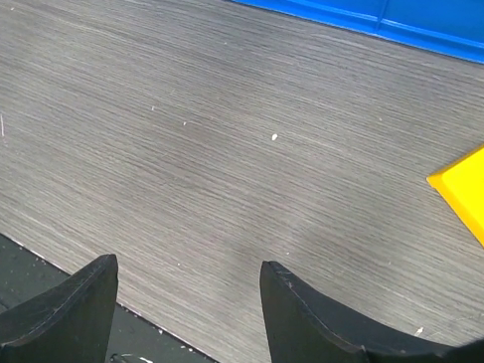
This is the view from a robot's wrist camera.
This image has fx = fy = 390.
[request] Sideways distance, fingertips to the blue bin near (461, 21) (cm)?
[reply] 17.9 cm to the right
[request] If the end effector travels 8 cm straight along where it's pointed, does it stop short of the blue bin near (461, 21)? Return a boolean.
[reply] true
